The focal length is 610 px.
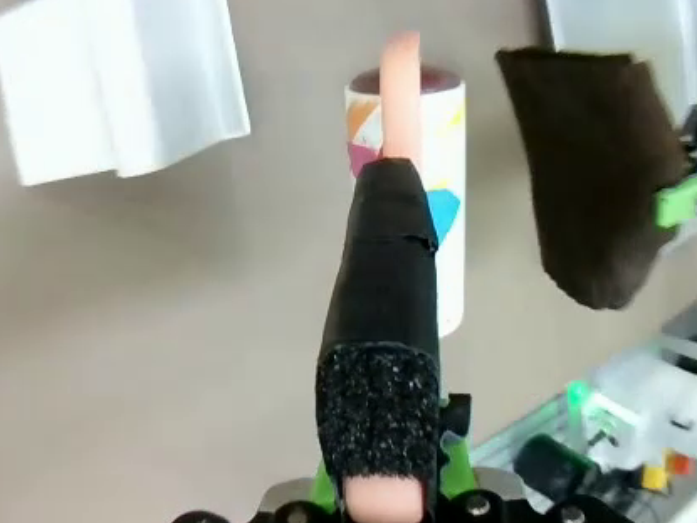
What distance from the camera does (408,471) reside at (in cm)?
9.5

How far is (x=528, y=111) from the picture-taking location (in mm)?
343

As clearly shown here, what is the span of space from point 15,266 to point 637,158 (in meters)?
0.374

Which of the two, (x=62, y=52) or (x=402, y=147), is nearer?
(x=402, y=147)

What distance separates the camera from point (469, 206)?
505 mm

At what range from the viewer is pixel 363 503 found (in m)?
0.097

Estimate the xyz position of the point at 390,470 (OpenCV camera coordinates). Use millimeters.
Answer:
(7, 34, 94)

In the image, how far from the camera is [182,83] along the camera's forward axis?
31.5cm

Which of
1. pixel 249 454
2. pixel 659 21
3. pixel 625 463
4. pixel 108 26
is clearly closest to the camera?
pixel 108 26

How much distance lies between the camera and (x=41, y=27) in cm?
28.6

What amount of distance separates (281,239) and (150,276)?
96mm

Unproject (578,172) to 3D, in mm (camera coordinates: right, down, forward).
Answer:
(136, -52, 340)

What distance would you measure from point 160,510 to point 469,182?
359mm

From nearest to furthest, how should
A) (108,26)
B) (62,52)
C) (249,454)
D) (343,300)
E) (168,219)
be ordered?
(343,300) < (108,26) < (62,52) < (168,219) < (249,454)

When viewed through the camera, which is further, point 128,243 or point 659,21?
point 659,21

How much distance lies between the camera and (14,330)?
34.3 cm

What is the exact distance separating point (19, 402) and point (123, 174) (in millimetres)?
186

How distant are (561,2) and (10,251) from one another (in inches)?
20.01

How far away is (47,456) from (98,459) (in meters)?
0.036

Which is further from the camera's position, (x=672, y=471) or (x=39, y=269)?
(x=672, y=471)

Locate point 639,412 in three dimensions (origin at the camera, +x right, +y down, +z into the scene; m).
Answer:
(0.428, 0.225, 0.812)

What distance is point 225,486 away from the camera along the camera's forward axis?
44.2cm

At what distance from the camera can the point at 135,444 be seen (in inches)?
15.66
